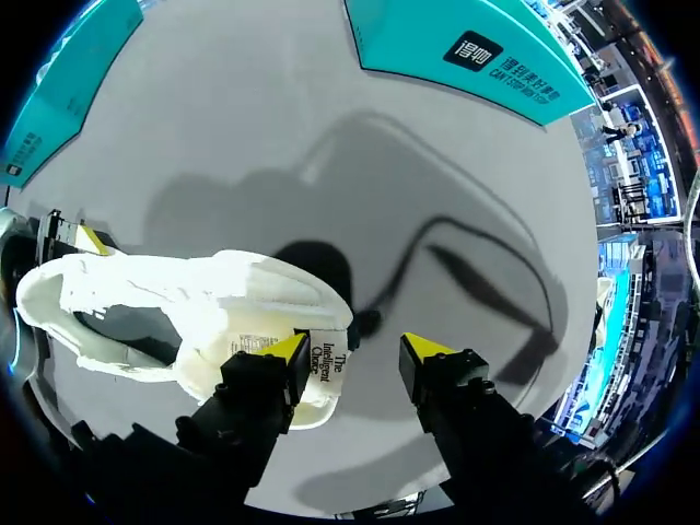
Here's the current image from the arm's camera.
Question: Along the viewing direction, how far away is the raised tongue located at [326, 361]?
Options: 212 mm | 73 mm | 125 mm | 360 mm
Answer: 125 mm

Question: Depth of the spot at [415, 162] from the viewer?
Options: 59 mm | 210 mm | 111 mm | 31 mm
Answer: 210 mm

Question: Distance from camera to the spot at [256, 244]: does it exceed 300 mm?
Options: No | Yes
Answer: No

